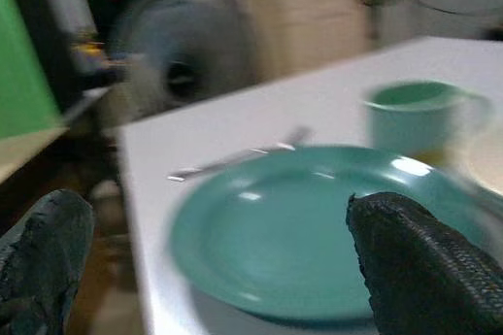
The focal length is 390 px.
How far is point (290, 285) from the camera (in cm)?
28.2
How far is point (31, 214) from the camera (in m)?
0.08
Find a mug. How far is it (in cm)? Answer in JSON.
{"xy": [418, 117], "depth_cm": 34.4}
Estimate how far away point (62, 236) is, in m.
0.08
